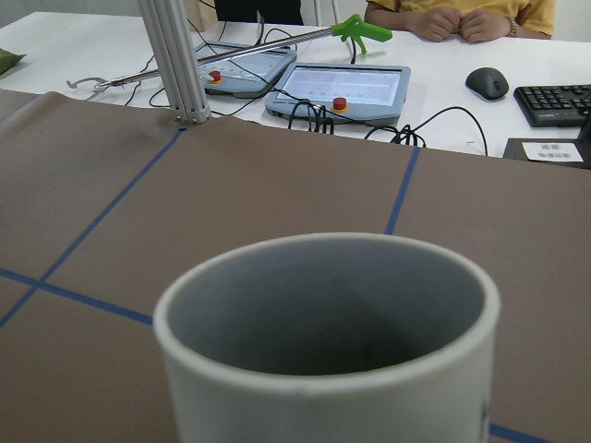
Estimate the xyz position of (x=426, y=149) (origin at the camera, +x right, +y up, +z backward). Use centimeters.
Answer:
(20.0, 10.8, -65.9)

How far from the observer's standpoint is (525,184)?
585 mm

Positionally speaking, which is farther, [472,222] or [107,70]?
[107,70]

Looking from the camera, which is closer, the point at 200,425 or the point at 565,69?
the point at 200,425

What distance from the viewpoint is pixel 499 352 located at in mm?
419

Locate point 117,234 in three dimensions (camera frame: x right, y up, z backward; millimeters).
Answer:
(-246, -20, -586)

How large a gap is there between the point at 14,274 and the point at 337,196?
438 millimetres

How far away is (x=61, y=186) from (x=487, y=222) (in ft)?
2.069

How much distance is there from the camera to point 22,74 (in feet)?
4.103

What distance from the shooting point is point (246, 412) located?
0.382 ft

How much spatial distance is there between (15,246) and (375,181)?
0.510m

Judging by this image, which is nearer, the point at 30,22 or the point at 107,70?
the point at 107,70

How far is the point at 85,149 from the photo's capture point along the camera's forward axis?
0.748 meters

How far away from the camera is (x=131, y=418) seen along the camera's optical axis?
40.4cm

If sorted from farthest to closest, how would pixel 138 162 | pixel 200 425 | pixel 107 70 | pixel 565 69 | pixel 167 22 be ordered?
1. pixel 107 70
2. pixel 565 69
3. pixel 138 162
4. pixel 167 22
5. pixel 200 425

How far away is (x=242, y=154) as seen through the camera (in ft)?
2.272

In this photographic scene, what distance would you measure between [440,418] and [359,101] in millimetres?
864

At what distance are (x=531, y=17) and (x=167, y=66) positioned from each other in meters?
1.094

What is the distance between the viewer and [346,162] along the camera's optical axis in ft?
2.141

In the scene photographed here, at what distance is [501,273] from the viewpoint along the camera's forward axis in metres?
0.485

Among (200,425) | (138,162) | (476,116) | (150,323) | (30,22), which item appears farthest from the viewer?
(30,22)

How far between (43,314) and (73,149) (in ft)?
1.161

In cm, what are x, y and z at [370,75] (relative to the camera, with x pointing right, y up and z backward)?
(17.3, 33.9, -99.7)
